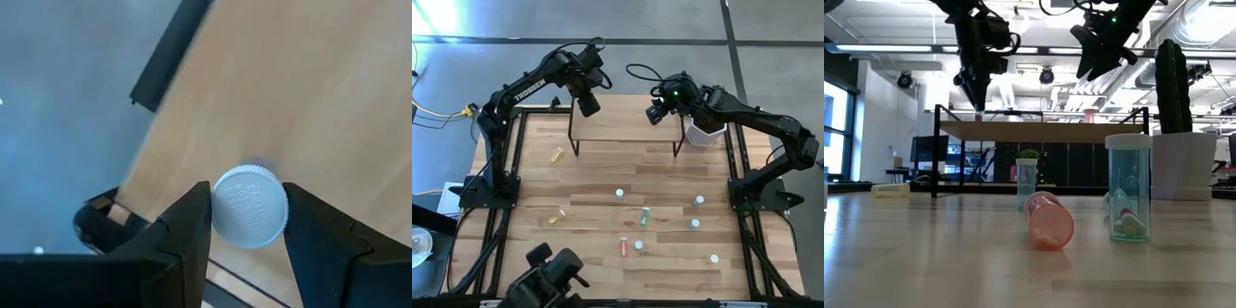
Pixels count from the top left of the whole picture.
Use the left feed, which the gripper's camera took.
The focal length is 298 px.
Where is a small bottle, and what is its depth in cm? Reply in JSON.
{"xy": [249, 205], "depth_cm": 9.6}
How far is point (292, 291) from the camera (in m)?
0.167
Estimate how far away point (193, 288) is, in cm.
6.7
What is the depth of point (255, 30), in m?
0.156
